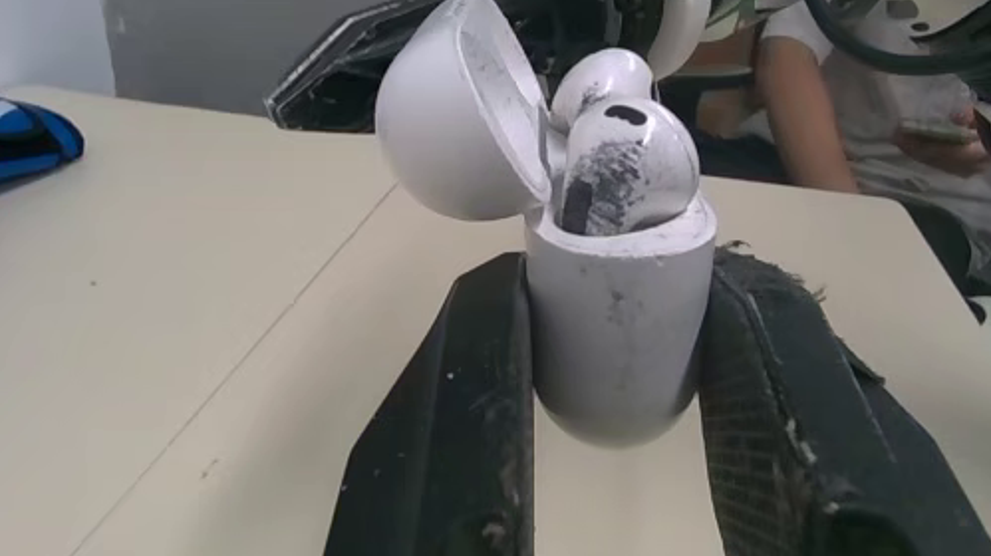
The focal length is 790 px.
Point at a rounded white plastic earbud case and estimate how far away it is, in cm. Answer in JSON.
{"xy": [471, 143], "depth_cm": 8.6}
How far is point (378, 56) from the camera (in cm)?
16.9
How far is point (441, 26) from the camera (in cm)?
9.2
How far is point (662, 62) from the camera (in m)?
0.219
